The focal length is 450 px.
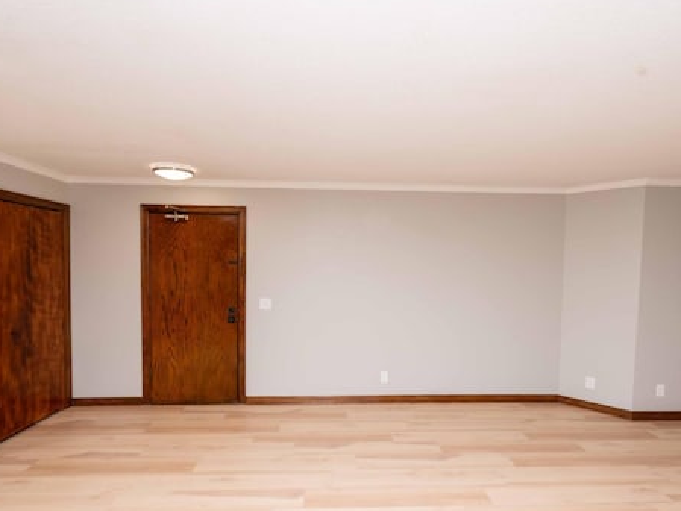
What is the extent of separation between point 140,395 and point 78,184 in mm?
2115

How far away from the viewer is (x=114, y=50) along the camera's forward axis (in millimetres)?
1691

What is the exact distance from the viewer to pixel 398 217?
4.52 m

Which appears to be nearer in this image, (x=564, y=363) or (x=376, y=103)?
(x=376, y=103)

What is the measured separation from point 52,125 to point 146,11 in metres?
1.62

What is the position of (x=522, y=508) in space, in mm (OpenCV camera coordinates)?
(1064, 1484, 2529)

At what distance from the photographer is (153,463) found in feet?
10.1

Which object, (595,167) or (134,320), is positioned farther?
(134,320)

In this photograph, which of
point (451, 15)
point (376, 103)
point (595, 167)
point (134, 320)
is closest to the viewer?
point (451, 15)

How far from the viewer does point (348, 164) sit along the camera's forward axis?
3587mm

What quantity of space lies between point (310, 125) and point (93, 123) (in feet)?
4.04

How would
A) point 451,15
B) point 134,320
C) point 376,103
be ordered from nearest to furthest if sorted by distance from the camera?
point 451,15 < point 376,103 < point 134,320

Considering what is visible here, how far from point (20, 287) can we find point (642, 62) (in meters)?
4.33

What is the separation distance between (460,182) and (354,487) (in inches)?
113

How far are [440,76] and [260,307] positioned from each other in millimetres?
3082

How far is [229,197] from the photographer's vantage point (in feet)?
14.5

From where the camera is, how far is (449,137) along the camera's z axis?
9.05 feet

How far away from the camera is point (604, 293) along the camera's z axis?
4.26 metres

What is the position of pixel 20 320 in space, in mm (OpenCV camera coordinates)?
(-2614, 541, 3653)

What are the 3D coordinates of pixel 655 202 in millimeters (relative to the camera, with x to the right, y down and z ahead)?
(2841, -468, 4062)

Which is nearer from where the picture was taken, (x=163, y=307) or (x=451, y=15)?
(x=451, y=15)

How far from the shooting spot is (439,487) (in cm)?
276

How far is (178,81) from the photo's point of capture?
6.45 ft
